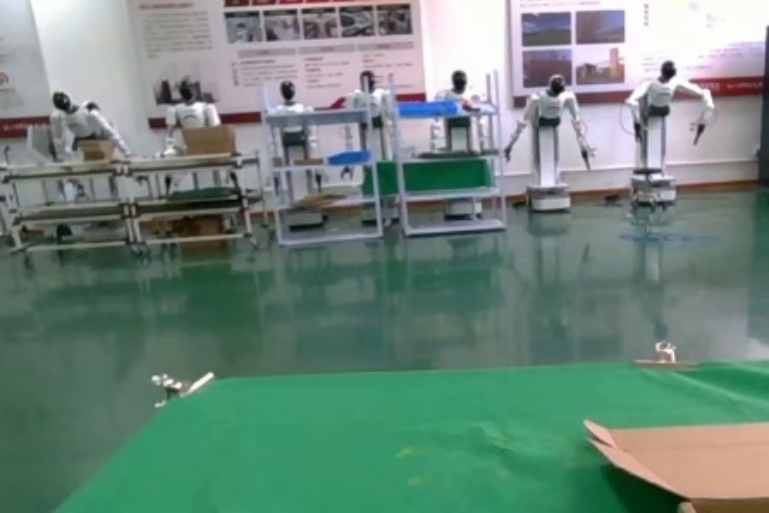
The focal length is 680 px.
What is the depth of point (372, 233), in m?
5.198
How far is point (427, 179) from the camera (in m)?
5.216
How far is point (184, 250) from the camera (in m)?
5.016
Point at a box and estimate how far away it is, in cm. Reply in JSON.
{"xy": [219, 138], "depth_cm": 518.3}
